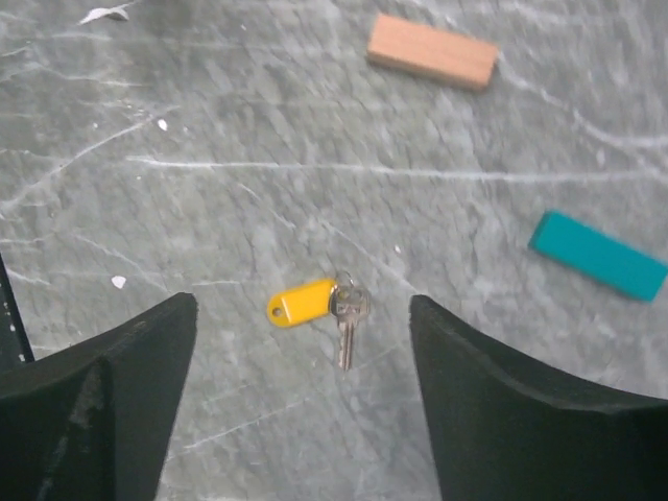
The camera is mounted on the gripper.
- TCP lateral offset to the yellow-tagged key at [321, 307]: Right 0.9 cm
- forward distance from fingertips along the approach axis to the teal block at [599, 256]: 8.6 cm
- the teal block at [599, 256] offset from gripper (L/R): Right 17.2 cm
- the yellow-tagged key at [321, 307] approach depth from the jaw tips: 7.3 cm
